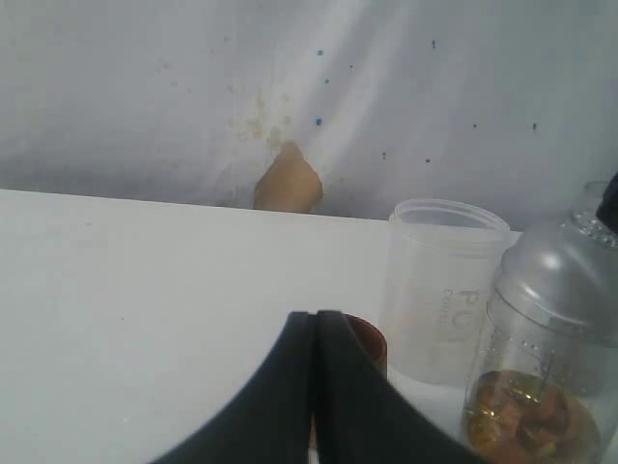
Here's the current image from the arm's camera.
From the look of it, the brown cup at (369, 340) is 36.3 centimetres from the camera.
From the look of it, the white backdrop cloth at (291, 97) is 74.8 centimetres from the camera.
In this image, the depth of the spot at pixel (323, 159) is roughly 78.6 centimetres.
Along the viewing axis, the spot at pixel (429, 36) lies beyond the spot at pixel (377, 408) by 62.6 centimetres.
The distance of the white backdrop cloth at (291, 97) from the brown cup at (369, 340) is about 48.0 centimetres.
